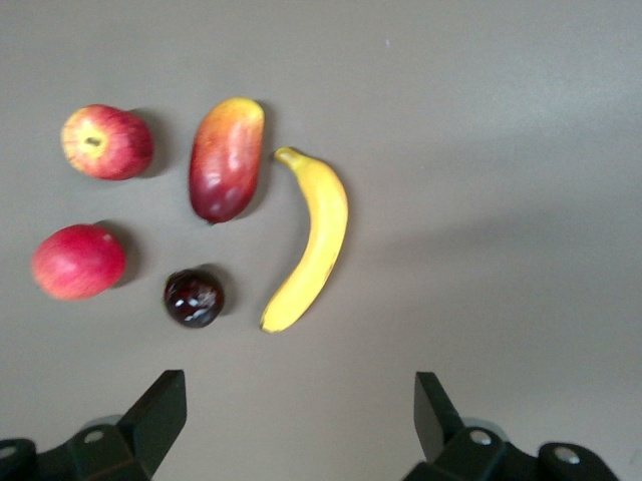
If a tool sweeps the banana rightward in the camera image, does the banana get closer to the dark plum?
A) no
B) yes
A
If the apple were moved to the other side of the banana, which way would it travel in the picture, left or right?
A) right
B) left
A
With 12 o'clock as straight ahead, which is closer to the direction of the apple for a viewer in front of the camera looking back at it: 9 o'clock or 3 o'clock?
A) 9 o'clock
B) 3 o'clock
B
I want a half-size crop that excludes the dark plum. Which half do I discard, left or right?
A) right
B) left
B
